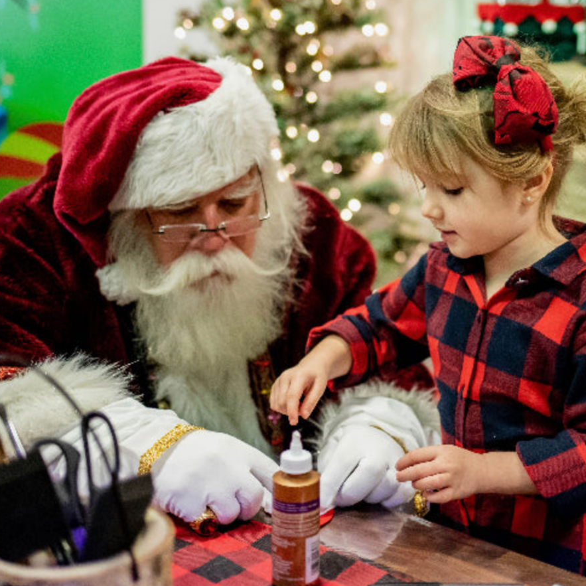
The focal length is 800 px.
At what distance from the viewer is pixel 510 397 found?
1157mm

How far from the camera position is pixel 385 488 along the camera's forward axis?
3.72 ft

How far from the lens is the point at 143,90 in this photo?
152 centimetres

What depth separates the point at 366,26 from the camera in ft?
10.8

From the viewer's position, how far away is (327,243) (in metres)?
1.80

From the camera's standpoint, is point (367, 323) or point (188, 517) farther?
point (367, 323)

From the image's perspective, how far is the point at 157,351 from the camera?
1.64 metres

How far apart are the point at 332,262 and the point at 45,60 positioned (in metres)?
2.37

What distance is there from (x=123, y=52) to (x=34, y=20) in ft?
1.33

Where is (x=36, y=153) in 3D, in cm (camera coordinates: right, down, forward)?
(-116, -63, 363)

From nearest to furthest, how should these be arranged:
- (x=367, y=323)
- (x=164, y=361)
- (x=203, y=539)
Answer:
(x=203, y=539)
(x=367, y=323)
(x=164, y=361)

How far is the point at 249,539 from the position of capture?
1.02 m

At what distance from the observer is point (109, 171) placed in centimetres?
146

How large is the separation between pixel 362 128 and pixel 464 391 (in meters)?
2.58

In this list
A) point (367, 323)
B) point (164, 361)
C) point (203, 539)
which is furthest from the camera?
point (164, 361)

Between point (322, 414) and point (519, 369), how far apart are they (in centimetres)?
48

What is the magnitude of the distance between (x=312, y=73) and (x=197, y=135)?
197 cm

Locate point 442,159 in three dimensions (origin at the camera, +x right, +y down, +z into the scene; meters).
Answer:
(0.20, -0.18, 1.09)

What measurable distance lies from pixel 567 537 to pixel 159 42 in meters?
3.30

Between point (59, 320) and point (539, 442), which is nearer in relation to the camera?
point (539, 442)

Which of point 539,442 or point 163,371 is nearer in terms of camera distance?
point 539,442

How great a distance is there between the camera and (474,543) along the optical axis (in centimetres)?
101

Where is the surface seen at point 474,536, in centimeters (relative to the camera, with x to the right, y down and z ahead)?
(28, 38, 123)
